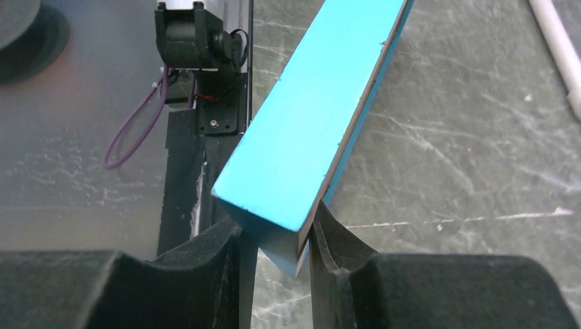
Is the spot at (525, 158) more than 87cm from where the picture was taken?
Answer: No
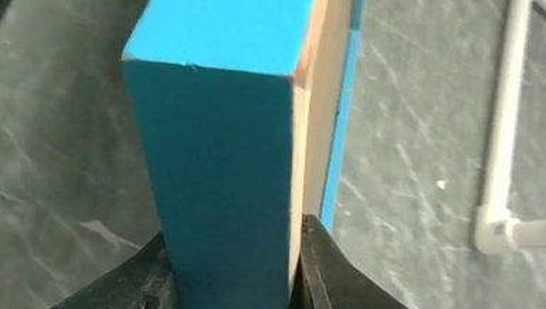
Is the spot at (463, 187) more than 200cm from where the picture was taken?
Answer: No
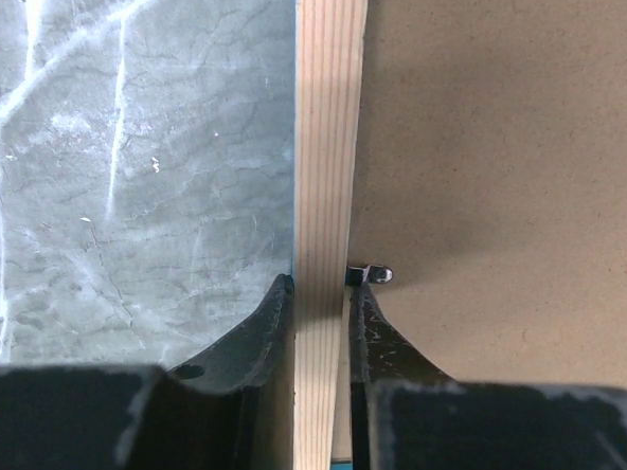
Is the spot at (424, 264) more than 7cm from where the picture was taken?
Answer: Yes
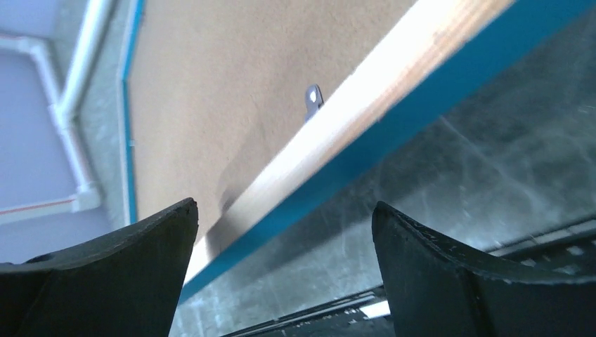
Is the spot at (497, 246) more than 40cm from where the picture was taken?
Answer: No
